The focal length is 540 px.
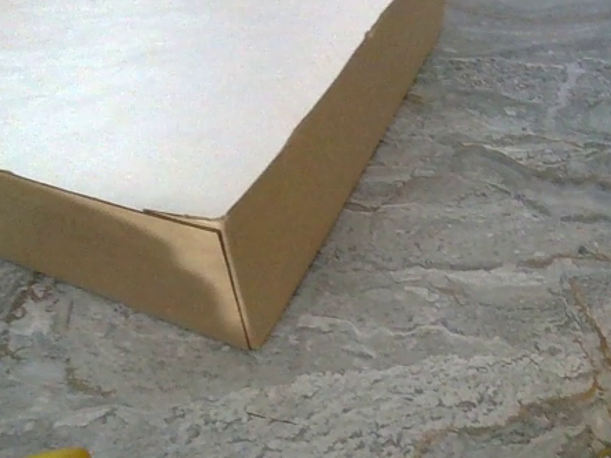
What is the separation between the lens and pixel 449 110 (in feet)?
0.776

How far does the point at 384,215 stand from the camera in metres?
0.198

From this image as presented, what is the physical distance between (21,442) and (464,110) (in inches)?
8.03

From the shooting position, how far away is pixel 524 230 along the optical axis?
0.190 metres

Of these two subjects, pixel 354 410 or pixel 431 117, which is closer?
pixel 354 410

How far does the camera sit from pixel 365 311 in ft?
0.561

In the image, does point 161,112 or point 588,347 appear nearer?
point 588,347

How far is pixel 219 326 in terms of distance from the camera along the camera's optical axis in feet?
0.510

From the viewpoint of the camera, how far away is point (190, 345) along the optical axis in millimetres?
166

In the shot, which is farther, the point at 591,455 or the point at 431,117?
the point at 431,117

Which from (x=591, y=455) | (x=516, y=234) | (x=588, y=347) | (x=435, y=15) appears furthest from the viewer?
(x=435, y=15)

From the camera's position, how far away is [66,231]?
14.9 cm

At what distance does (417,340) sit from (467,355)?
16 millimetres

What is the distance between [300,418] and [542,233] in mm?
109

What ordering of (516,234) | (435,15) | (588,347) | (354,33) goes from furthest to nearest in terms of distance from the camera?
(435,15), (354,33), (516,234), (588,347)

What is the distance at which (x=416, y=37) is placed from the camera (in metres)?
0.230

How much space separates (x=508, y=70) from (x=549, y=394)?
0.543 ft

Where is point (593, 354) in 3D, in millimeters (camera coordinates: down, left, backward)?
(39, -89, -156)

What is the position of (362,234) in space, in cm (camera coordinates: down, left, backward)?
(0.2, -2.1, -19.2)

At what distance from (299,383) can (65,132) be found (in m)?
0.110

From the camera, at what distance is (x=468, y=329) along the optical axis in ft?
0.539

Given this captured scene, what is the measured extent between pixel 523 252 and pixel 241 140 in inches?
4.09

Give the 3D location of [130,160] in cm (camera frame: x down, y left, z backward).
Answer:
(-2.1, 5.4, -17.4)
